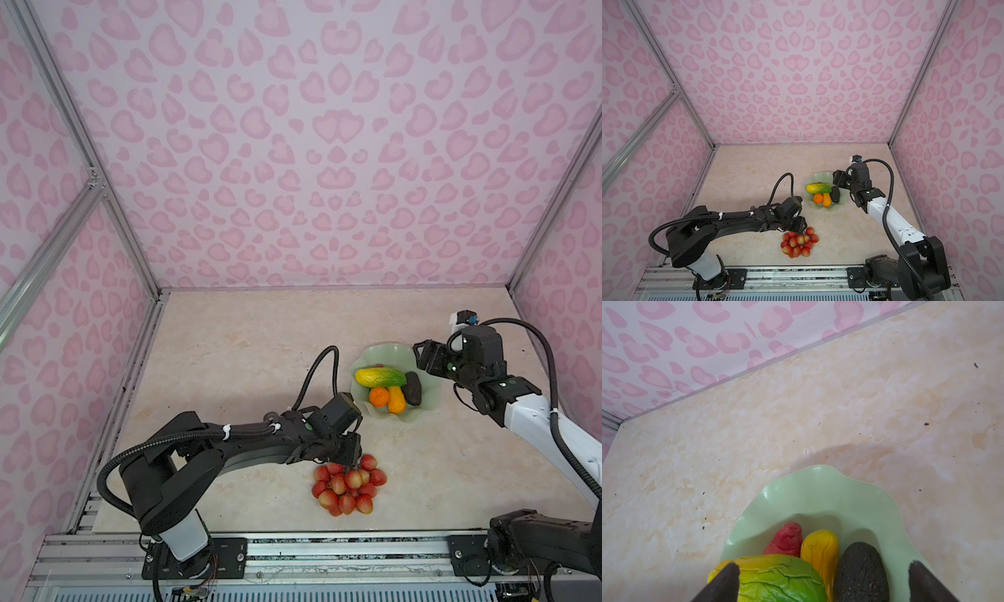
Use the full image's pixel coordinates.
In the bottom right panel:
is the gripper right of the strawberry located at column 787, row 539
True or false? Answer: True
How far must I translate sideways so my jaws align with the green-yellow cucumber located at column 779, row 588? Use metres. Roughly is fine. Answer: 0.03 metres left
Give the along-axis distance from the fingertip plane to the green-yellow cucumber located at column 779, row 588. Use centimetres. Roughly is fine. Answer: Approximately 5 centimetres
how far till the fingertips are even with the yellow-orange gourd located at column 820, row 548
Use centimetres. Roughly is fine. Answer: Approximately 9 centimetres
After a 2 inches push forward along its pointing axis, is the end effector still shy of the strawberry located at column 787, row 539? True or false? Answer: True
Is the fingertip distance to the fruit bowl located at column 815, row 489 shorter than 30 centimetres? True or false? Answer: True
